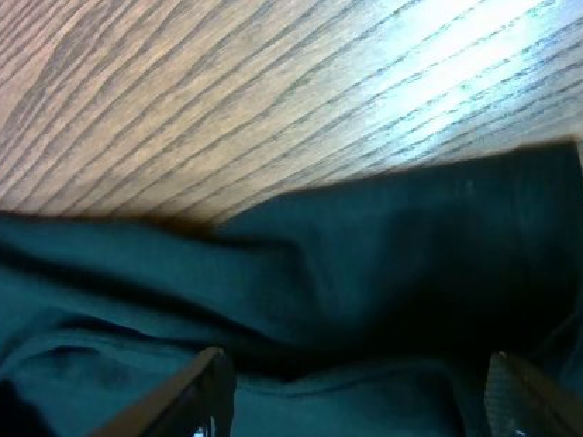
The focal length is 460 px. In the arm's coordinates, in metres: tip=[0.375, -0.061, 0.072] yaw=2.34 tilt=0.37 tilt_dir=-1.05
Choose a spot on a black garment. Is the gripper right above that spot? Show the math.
Black garment: at (378, 278)
Spot straight below the gripper: (436, 235)
Offset right in the image ≈ -0.021 m
Offset up in the image ≈ -0.022 m
Image right, in the arm's axes = (cos(yaw), sin(yaw)) = (cos(2.34), sin(2.34)) = (-0.696, 0.718)
Image up, in the arm's axes = (-sin(yaw), cos(yaw)) = (-0.718, -0.696)
Move = offset right * image right + offset up * image up = -0.021 * (-0.696, 0.718) + (-0.022) * (-0.718, -0.696) = (0.030, 0.000) m
Target = tip + move = (0.375, -0.061) + (0.030, 0.000) = (0.405, -0.061) m
Distance to move = sqrt(0.030^2 + 0.000^2) = 0.030 m
Lined up (within 0.02 m)? 0.030 >= 0.02, so no
